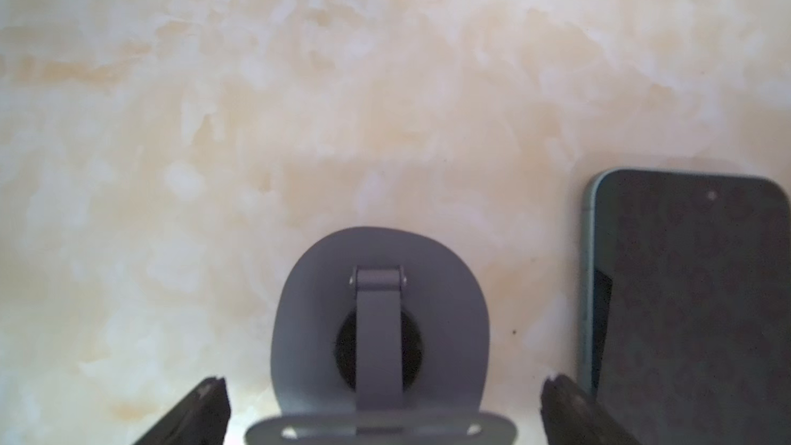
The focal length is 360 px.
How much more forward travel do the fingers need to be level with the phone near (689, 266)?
Looks like 4.0 cm.
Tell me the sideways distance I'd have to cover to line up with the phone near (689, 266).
Roughly 11.1 cm to the right.
